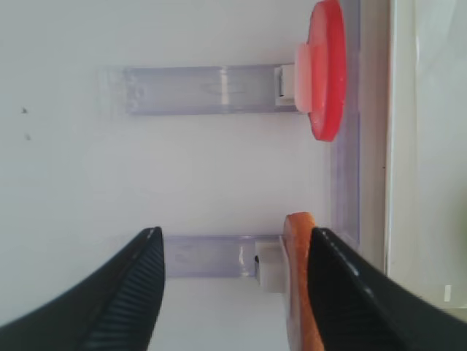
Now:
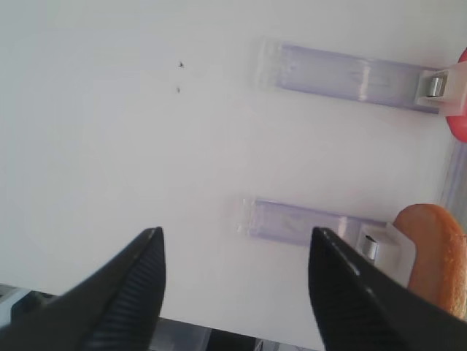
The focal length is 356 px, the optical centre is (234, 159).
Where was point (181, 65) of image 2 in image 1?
[24, 111]
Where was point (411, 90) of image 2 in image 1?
[270, 91]
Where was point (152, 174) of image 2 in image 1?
[22, 234]
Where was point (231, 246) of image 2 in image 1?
hidden
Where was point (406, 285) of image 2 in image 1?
[289, 307]
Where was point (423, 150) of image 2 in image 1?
[300, 150]
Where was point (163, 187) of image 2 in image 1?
[38, 246]
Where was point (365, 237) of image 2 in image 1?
[255, 257]
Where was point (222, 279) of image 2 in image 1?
hidden
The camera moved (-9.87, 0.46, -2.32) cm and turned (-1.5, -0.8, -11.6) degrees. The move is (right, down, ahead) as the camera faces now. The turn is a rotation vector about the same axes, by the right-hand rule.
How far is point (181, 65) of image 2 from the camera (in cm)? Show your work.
Match in image 1: (24, 111)
Lens distortion: small
With the camera's turn undone = (24, 111) rotated by (1.5, 0.8, 11.6) degrees = (44, 61)
Shift in x = 44 - 181 = -137 px
Pixels from centre = 44 - 234 = -190 px
Depth = (focal length × move right - pixels from centre × move ahead) / shift = (356 × (-9.87) - (-190) × (-2.32)) / (-137) = (-3513.72 - 440.8) / (-137) = -3954.52 / (-137) = 28.9 cm
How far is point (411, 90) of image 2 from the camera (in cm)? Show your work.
Match in image 1: (270, 91)
Lens distortion: small
With the camera's turn undone = (270, 91) rotated by (1.5, 0.8, 11.6) degrees = (289, 90)
Shift in x = 289 - 411 = -122 px
Pixels from centre = 289 - 234 = 55 px
Depth = (focal length × move right - pixels from centre × move ahead) / shift = (356 × (-9.87) - 55 × (-2.32)) / (-122) = (-3513.72 - (-127.6)) / (-122) = -3386.12 / (-122) = 27.8 cm
